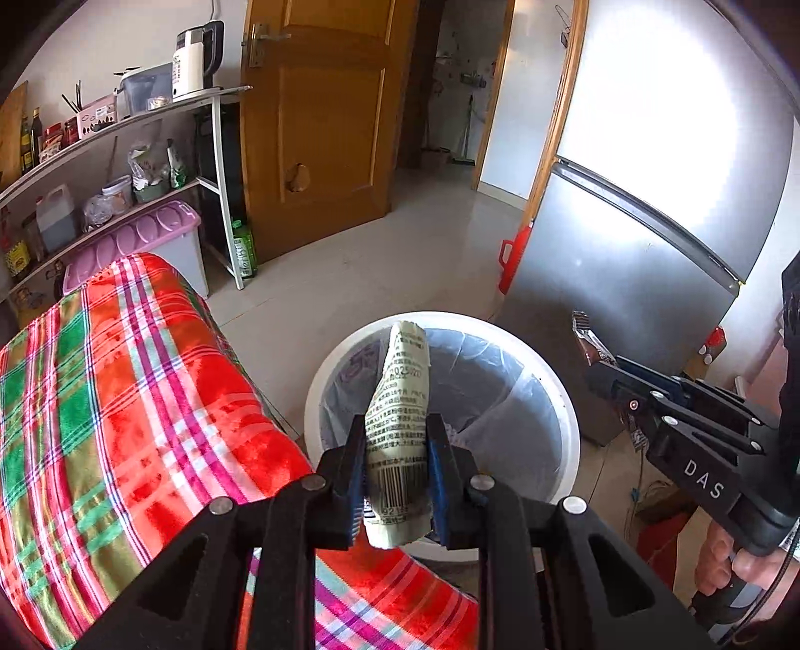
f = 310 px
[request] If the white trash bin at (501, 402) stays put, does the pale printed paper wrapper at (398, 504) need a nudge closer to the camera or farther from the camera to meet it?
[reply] Farther
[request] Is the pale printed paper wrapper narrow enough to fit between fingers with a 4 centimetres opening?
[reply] Yes
